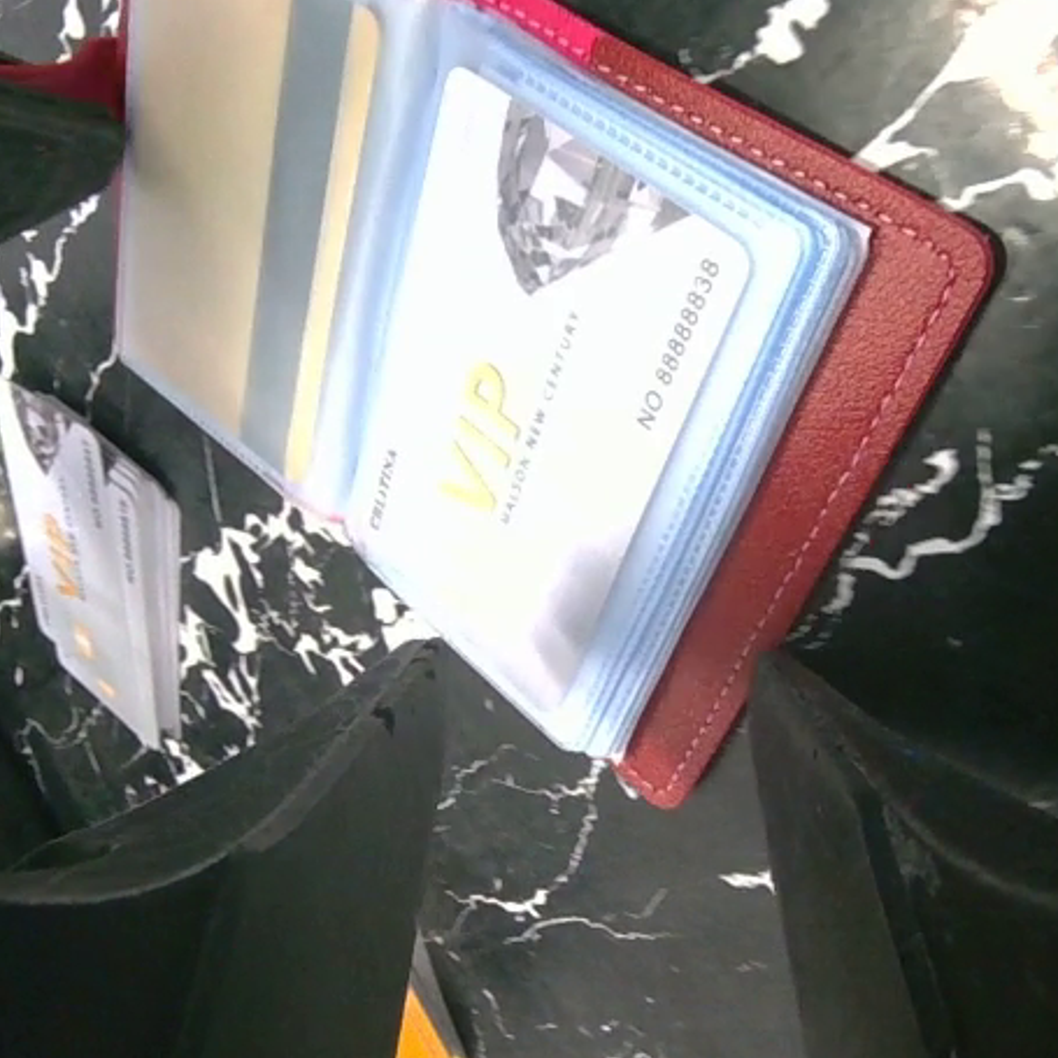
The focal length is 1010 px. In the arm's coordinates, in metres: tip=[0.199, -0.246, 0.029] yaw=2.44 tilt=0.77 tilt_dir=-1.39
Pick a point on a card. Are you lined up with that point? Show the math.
Card: at (568, 289)
Where the gripper would land if lowered straight down: (620, 649)
Error right in the image ≈ -0.010 m
Error up in the image ≈ 0.053 m
Image right, in the arm's axes = (cos(yaw), sin(yaw)) = (cos(2.44), sin(2.44)) = (-0.764, 0.645)
Image up, in the arm's axes = (-sin(yaw), cos(yaw)) = (-0.645, -0.764)
Move = error right × image right + error up × image up = -0.010 × (-0.764, 0.645) + 0.053 × (-0.645, -0.764) = (-0.027, -0.047) m
New position = tip + move = (0.199, -0.246) + (-0.027, -0.047) = (0.172, -0.293) m
Length of the move = √((-0.027)² + (-0.047)²) = 0.054 m
Lined up (within 0.02 m)? 0.054 ≥ 0.02, so no
